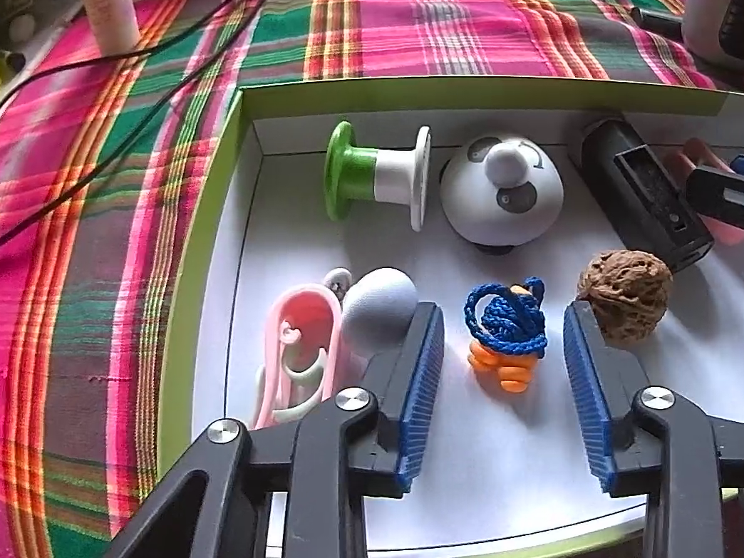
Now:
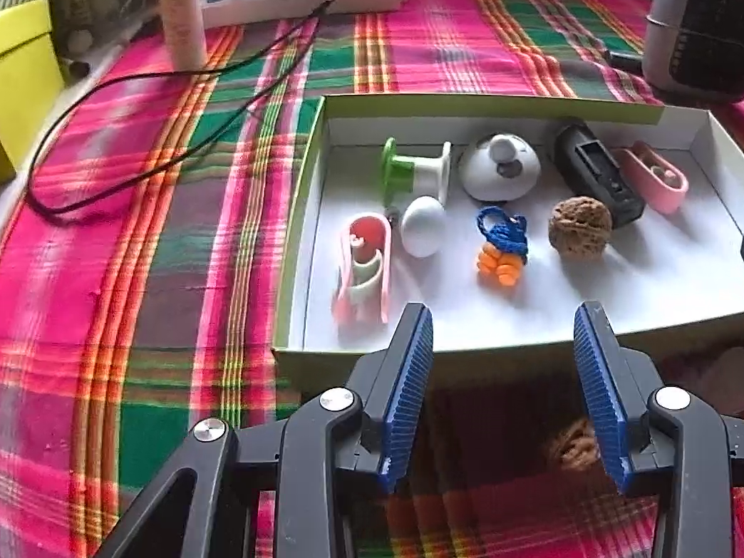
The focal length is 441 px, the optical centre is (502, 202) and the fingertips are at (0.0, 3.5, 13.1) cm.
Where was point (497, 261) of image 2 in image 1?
[498, 359]
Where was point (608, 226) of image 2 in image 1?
[666, 298]
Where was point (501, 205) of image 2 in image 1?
[505, 257]
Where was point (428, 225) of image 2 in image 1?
[389, 313]
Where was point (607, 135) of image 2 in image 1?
[653, 131]
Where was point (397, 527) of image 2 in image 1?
out of view
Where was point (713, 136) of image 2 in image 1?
out of view
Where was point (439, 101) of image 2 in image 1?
[414, 87]
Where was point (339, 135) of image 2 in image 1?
[272, 140]
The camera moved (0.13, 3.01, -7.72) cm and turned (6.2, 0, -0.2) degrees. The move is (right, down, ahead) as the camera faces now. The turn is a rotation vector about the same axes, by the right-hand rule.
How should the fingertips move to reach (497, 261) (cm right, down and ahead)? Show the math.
Match in image 1: (498, 359)
Lens distortion: small
Without the rotation = (498, 359) rotated by (-6.2, 0, 0.2) degrees = (497, 415)
Disparity in y = 415 - 261 = 154 px
Pixels from centre = 415 - 202 = 213 px
Depth = (focal length × move down - pixels from centre × move ahead) / disparity = (441 × 3.01 - 213 × (-7.72)) / 154 = (1327.41 - (-1644.36)) / 154 = 2971.77 / 154 = 19.3 cm
Right of the camera = (x - centre x) × depth / focal length = (497 - 502) × 19.3 / 441 = -0.2 cm
Down from the camera = (y - centre y) × depth / focal length = (261 - 202) × 19.3 / 441 = 2.6 cm
From the fingertips = (right, down, depth) - fingertips = (-0.2, 2.6, 19.3) - (0.0, 3.5, 13.1) = (-0.2, -0.9, 6.2) cm
Is that point where the fingertips would close? no
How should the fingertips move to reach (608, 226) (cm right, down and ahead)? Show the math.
Match in image 1: (666, 298)
Lens distortion: small
Without the rotation = (666, 298) rotated by (-6.2, 0, 0.2) degrees = (671, 350)
Disparity in y = 350 - 226 = 124 px
Pixels from centre = 350 - 202 = 148 px
Depth = (focal length × move down - pixels from centre × move ahead) / disparity = (441 × 3.01 - 148 × (-7.72)) / 124 = (1327.41 - (-1142.56)) / 124 = 2469.97 / 124 = 19.9 cm
Right of the camera = (x - centre x) × depth / focal length = (608 - 502) × 19.9 / 441 = 4.8 cm
Down from the camera = (y - centre y) × depth / focal length = (226 - 202) × 19.9 / 441 = 1.1 cm
From the fingertips = (right, down, depth) - fingertips = (4.8, 1.1, 19.9) - (0.0, 3.5, 13.1) = (4.8, -2.4, 6.8) cm
Is that point where the fingertips would close? no
